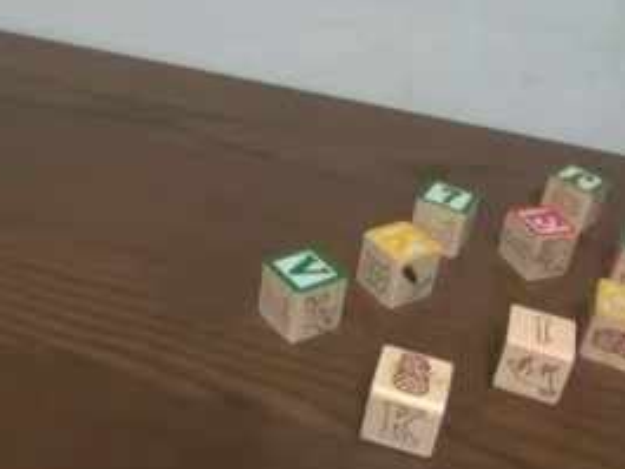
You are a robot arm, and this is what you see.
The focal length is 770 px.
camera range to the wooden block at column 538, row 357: 0.338 metres
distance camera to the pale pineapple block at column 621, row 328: 0.367 metres
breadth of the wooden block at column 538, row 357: 0.029 metres
